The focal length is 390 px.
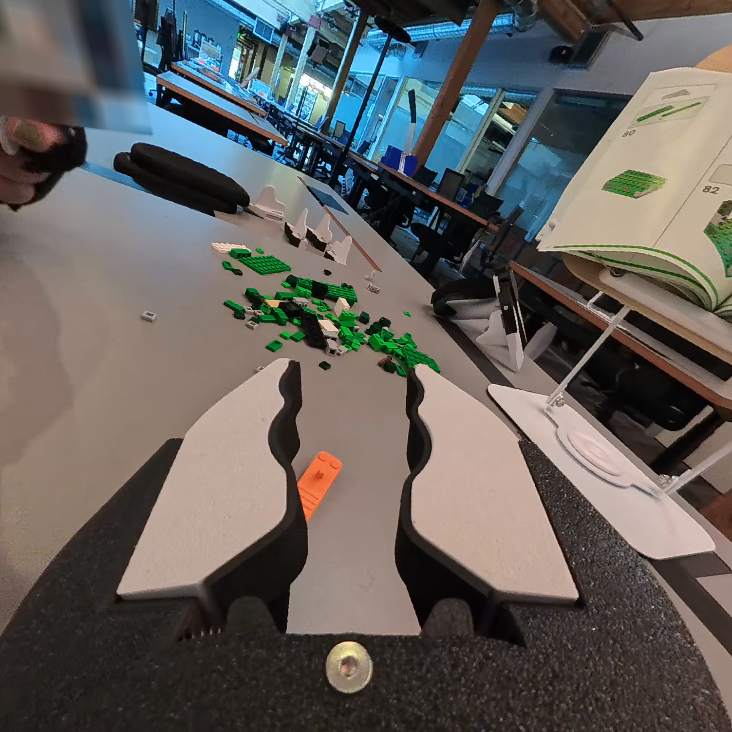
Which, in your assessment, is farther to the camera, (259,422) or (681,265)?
(681,265)

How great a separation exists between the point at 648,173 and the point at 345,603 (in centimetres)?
41.4

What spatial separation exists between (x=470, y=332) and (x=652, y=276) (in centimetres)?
30.4

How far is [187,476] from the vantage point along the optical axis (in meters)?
0.079

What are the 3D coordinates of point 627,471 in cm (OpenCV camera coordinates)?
(28.1, 11.6, 42.7)

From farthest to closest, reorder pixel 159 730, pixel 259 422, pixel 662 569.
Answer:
pixel 662 569
pixel 259 422
pixel 159 730

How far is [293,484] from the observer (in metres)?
0.078

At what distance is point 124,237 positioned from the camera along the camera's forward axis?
367 millimetres

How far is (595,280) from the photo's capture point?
39.9 cm

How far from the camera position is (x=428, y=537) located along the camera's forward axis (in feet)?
0.224

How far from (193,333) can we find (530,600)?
0.281 m

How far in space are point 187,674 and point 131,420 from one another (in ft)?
0.594

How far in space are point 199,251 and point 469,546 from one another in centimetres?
43.3

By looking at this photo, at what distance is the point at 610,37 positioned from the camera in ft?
15.288

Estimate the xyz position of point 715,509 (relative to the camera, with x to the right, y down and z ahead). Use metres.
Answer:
(1.707, 0.714, 1.933)

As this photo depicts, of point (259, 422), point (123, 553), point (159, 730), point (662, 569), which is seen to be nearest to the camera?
point (159, 730)

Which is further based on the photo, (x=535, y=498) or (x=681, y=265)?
(x=681, y=265)

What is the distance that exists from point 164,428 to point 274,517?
15.9 centimetres

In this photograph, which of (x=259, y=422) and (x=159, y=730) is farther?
(x=259, y=422)

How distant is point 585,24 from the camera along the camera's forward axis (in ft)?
16.071

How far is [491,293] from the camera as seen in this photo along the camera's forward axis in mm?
590

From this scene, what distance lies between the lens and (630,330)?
1896mm

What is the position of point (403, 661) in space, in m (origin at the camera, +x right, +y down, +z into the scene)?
(0.005, 0.038, 0.047)
